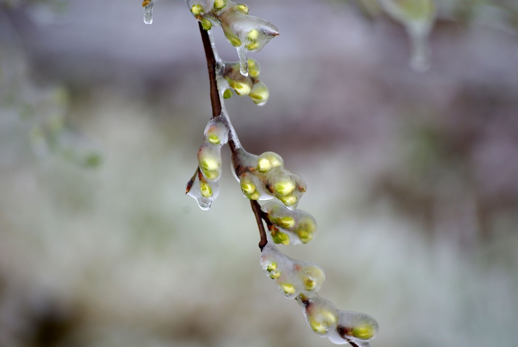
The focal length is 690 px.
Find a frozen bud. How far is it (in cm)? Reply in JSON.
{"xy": [318, 313], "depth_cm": 15.4}
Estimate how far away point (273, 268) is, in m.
0.152
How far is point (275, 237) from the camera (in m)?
0.161
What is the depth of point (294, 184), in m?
0.146
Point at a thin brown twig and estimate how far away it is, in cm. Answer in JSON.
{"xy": [218, 112], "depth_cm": 15.3}
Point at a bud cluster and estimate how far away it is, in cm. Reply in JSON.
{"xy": [209, 163], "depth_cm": 14.6}
